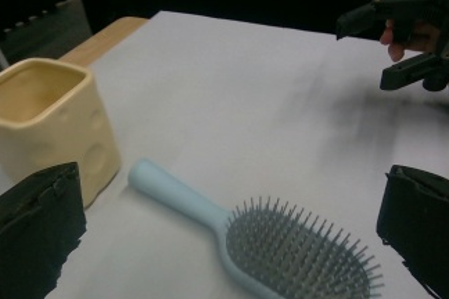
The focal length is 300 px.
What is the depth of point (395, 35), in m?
0.317
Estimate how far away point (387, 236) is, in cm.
8.7
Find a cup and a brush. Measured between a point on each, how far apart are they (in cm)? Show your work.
Cup: pixel (39, 122), depth ≈ 20.5 cm
Brush: pixel (295, 267), depth ≈ 21.1 cm
Difference in the image plane ≈ 20.5 cm
Depth difference = 21.1 - 20.5 = 0.6 cm
Total distance = sqrt(difference in the image plane^2 + depth difference^2) = sqrt(20.5^2 + 0.6^2) = 20.5 cm
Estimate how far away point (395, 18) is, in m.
0.298
